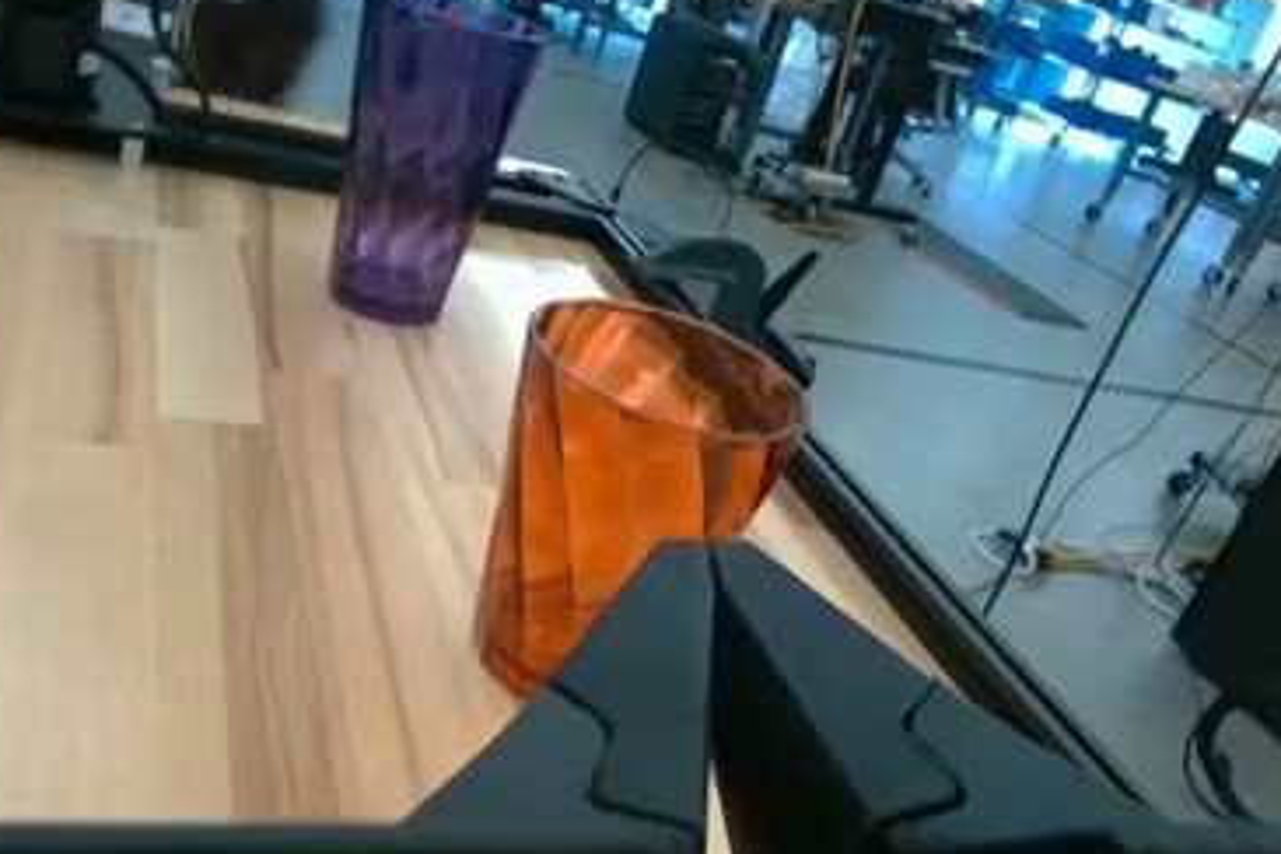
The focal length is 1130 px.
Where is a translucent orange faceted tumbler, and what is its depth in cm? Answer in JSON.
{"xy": [638, 498], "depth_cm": 32.0}
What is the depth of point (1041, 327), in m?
4.338
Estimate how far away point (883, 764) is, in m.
0.064
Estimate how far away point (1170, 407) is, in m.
3.900
